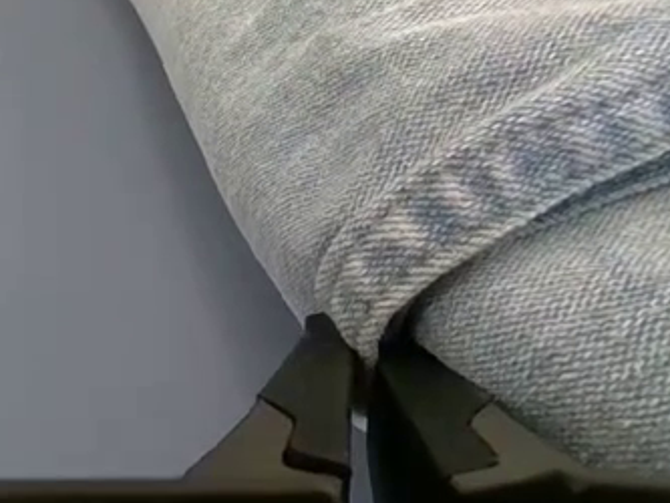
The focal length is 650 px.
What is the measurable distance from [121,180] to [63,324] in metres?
0.05

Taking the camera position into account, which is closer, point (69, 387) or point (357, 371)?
point (357, 371)

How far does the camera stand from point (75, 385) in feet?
0.47

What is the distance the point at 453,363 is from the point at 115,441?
0.08 metres

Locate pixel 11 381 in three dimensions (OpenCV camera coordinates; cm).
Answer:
(-7.5, 3.0, 14.5)

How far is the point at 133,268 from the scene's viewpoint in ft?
0.54

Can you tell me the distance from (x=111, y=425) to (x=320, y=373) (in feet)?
0.26

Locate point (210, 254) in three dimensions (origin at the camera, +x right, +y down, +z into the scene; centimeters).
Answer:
(-3.3, 0.1, 16.7)

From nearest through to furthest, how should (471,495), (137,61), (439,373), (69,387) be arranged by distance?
(471,495) → (439,373) → (69,387) → (137,61)

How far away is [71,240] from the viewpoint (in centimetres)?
16.9

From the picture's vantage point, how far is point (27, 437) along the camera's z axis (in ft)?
0.45

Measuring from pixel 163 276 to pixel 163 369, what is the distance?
0.03 meters

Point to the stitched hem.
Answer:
(443, 216)

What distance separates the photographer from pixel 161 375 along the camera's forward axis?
147 mm

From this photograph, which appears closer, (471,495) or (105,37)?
(471,495)

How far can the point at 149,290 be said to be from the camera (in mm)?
160

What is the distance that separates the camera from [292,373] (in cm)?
8.1

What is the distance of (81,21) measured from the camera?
0.23 metres
